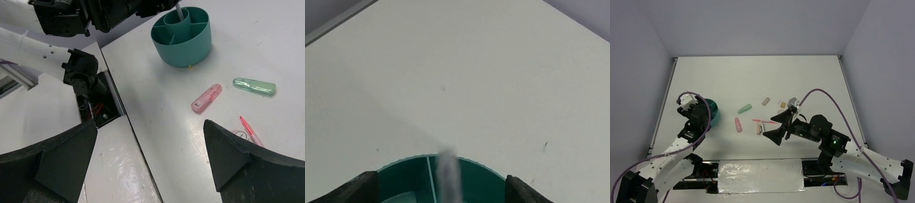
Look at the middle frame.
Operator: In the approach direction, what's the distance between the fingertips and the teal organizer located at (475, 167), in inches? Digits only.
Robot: 2.0
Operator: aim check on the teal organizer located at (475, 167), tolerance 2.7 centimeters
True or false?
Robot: False
